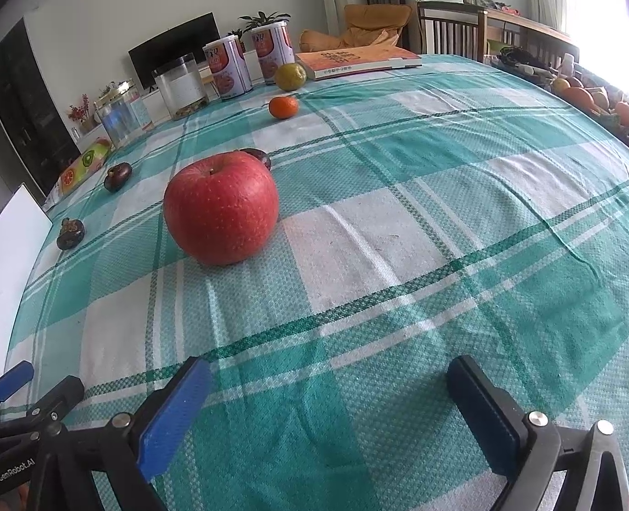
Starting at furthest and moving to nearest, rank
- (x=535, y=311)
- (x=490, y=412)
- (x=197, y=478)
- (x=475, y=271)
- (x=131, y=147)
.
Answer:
1. (x=131, y=147)
2. (x=475, y=271)
3. (x=535, y=311)
4. (x=197, y=478)
5. (x=490, y=412)

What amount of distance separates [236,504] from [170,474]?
37mm

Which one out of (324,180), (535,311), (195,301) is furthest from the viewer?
(324,180)

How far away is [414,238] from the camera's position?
0.508 feet

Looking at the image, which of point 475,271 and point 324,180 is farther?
point 324,180

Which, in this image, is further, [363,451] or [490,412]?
[363,451]

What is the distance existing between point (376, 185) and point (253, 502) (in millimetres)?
199

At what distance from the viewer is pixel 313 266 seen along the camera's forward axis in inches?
6.12

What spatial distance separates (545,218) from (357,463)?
0.617 ft

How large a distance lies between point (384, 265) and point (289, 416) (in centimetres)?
8.9

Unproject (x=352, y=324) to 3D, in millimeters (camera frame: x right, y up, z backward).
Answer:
(18, -32, -128)

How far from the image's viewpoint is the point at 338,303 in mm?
137

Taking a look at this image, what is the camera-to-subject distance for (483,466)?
0.238 ft

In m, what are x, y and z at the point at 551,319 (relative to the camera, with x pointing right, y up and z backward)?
(0.120, -0.030, -0.103)

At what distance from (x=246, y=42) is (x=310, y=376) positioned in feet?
9.62

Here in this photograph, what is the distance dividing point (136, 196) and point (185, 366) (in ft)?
0.84

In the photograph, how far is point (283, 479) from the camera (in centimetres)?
8.7

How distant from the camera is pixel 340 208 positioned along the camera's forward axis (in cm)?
18.2

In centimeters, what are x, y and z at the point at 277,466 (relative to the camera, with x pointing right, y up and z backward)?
(-1.6, -8.5, -9.1)

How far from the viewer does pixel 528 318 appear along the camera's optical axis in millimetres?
108

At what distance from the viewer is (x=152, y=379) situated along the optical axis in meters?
0.12

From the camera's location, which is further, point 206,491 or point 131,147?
point 131,147

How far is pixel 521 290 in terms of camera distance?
0.389ft
